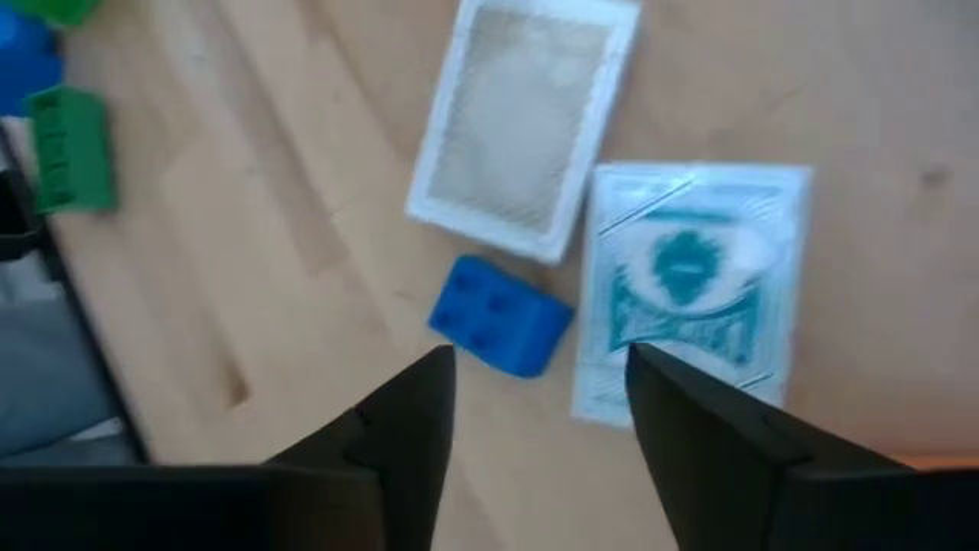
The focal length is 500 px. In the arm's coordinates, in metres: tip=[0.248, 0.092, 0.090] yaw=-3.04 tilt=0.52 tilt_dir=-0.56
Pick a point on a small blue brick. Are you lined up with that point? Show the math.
Small blue brick: at (505, 320)
Spot straight below the gripper: (602, 323)
Error right in the image ≈ -0.035 m
Error up in the image ≈ -0.001 m
Image right, in the arm's axes = (cos(yaw), sin(yaw)) = (cos(-3.04), sin(-3.04)) = (-0.995, -0.101)
Image up, in the arm's axes = (-sin(yaw), cos(yaw)) = (0.101, -0.995)
Move = error right * image right + error up * image up = -0.035 * (-0.995, -0.101) + (-0.001) * (0.101, -0.995) = (0.035, 0.005) m
Goal = tip + move = (0.248, 0.092) + (0.035, 0.005) = (0.283, 0.097) m
Length of the move = sqrt(0.035^2 + 0.005^2) = 0.035 m
Lined up (within 0.02 m)? 0.035 >= 0.02, so no
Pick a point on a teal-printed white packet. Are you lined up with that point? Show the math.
Teal-printed white packet: at (695, 231)
Spot straight below the gripper: (602, 323)
Error right in the image ≈ 0.029 m
Error up in the image ≈ 0.031 m
Image right, in the arm's axes = (cos(yaw), sin(yaw)) = (cos(-3.04), sin(-3.04)) = (-0.995, -0.101)
Image up, in the arm's axes = (-sin(yaw), cos(yaw)) = (0.101, -0.995)
Move = error right * image right + error up * image up = 0.029 * (-0.995, -0.101) + 0.031 * (0.101, -0.995) = (-0.026, -0.034) m
Goal = tip + move = (0.248, 0.092) + (-0.026, -0.034) = (0.222, 0.058) m
Length of the move = sqrt((-0.026)^2 + (-0.034)^2) = 0.043 m
Lined up (within 0.02 m)? 0.043 >= 0.02, so no
